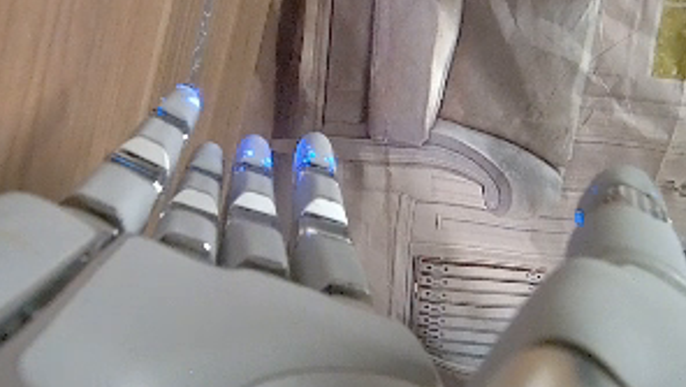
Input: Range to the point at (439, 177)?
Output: Roughly 593 mm
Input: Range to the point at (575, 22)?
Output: Roughly 586 mm
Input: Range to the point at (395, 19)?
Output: Roughly 594 mm
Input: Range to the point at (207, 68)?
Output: Roughly 394 mm
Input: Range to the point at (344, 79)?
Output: Roughly 581 mm
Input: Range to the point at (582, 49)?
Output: Roughly 591 mm
